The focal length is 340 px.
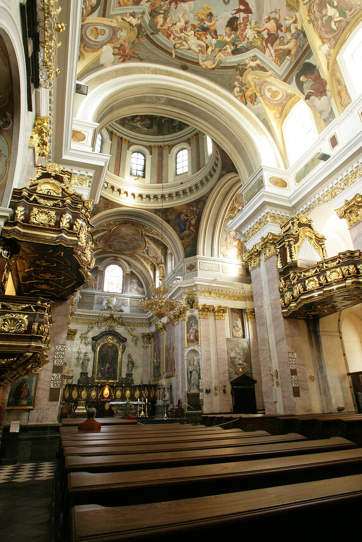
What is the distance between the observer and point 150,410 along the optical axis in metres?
19.1

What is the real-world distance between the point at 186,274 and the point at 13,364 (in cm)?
1304

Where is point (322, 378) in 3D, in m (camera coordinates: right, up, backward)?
(4.06, -3.05, -9.98)

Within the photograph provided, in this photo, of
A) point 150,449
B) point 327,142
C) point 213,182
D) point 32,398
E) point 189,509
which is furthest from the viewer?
point 213,182

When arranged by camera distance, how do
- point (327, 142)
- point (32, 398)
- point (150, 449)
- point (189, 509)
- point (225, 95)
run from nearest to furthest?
point (189, 509) < point (150, 449) < point (32, 398) < point (327, 142) < point (225, 95)

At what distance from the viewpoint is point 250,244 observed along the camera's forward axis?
12.3 m

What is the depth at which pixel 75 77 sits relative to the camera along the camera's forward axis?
7.35 metres

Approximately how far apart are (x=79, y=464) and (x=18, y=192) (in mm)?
4461

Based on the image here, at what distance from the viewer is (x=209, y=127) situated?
1298 cm

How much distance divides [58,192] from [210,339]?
11197 millimetres

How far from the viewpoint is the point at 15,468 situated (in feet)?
23.4

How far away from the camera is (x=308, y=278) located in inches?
343

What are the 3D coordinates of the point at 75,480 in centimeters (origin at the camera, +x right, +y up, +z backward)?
(-48, -96, -168)

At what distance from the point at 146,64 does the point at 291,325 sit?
32.7ft

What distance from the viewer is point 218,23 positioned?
10.6 m

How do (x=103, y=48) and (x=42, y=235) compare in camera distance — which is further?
(x=103, y=48)

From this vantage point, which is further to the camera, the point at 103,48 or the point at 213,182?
the point at 213,182

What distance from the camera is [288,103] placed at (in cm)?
1175

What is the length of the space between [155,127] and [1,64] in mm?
16305

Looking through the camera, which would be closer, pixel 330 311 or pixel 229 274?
pixel 330 311

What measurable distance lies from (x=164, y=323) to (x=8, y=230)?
1530cm

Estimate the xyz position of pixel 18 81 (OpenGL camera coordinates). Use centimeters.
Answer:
(-227, 265, -469)

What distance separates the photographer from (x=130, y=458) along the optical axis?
8.26ft
